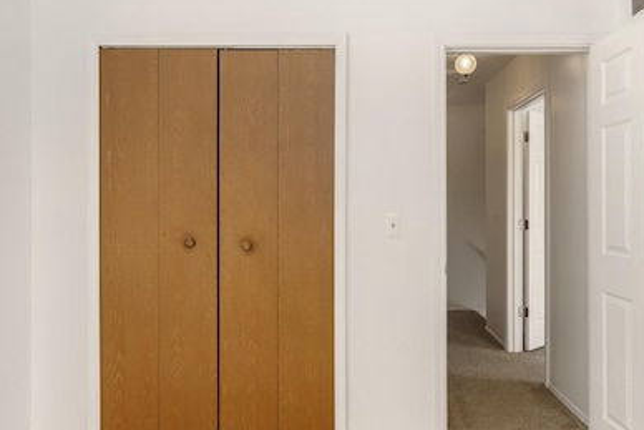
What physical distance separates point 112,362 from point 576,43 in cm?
273

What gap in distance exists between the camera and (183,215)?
2.47m

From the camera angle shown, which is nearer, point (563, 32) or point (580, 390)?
point (563, 32)

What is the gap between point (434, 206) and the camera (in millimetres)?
2394

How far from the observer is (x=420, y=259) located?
7.93 feet

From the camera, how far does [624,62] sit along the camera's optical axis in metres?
2.04

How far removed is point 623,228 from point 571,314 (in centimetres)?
106

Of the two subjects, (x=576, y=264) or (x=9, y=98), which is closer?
(x=9, y=98)

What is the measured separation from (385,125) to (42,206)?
1.73 metres

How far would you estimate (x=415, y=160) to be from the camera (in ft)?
7.90

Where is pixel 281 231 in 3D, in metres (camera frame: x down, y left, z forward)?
(0.08, 0.20, 2.45)

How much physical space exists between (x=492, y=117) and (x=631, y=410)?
3.11m

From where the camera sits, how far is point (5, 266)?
2348 millimetres

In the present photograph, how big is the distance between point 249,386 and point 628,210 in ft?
6.18

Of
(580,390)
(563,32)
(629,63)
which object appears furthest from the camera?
(580,390)

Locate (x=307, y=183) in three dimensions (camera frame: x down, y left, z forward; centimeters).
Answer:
(-15, 7, 244)

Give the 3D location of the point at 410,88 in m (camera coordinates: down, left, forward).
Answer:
(-0.61, -0.43, 2.40)

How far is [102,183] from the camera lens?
2.49 m

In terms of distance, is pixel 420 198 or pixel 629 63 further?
pixel 420 198

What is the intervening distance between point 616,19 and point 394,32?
1068mm

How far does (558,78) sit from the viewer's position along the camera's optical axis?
307 centimetres

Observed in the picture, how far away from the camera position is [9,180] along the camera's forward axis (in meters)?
2.36

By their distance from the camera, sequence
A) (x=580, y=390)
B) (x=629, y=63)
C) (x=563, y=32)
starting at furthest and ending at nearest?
(x=580, y=390) → (x=563, y=32) → (x=629, y=63)
